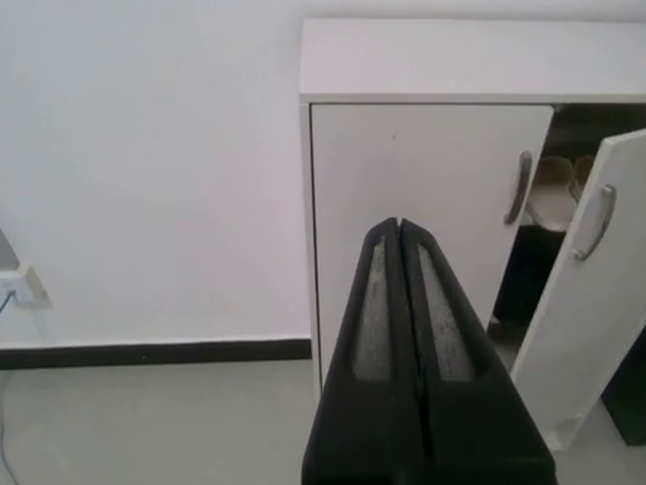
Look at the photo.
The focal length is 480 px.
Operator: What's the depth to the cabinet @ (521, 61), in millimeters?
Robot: 498 mm
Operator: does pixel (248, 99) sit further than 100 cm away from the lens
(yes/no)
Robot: No
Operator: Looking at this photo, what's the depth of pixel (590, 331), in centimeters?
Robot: 61.2 cm
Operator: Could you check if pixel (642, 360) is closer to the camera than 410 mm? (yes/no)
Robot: No
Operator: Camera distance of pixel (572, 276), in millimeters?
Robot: 505 mm
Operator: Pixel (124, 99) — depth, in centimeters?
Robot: 71.3 cm
